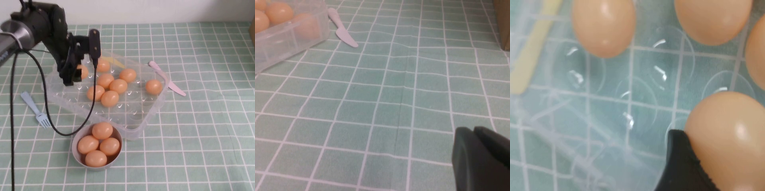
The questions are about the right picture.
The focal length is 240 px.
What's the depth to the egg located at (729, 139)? 9.9 cm
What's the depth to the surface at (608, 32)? 15.5 cm
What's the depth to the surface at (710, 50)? 17.9 cm
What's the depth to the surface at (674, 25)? 18.0 cm
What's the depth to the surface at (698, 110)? 11.5 cm
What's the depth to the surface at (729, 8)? 13.1 cm
